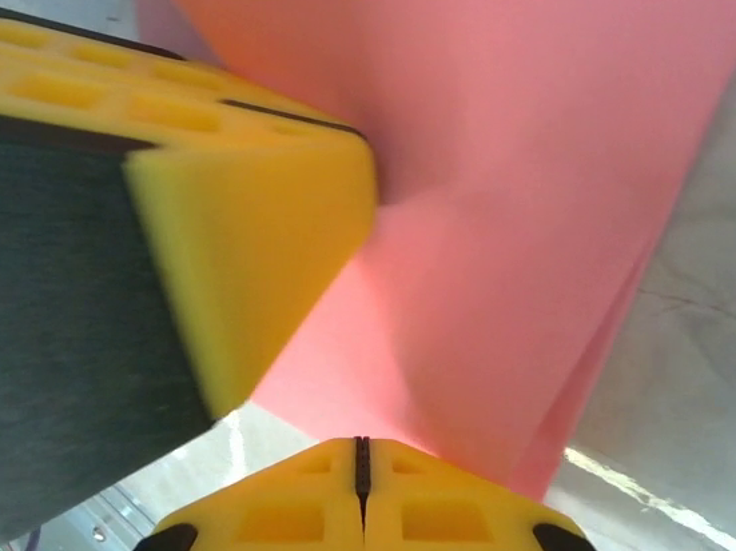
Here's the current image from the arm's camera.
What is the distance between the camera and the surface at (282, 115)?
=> It's 7.4 centimetres away.
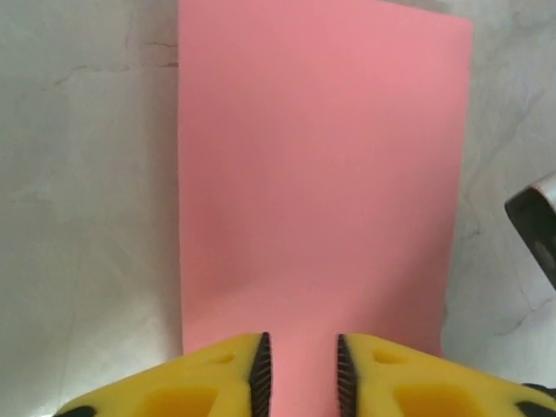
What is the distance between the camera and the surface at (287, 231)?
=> It's 12.7 centimetres away.
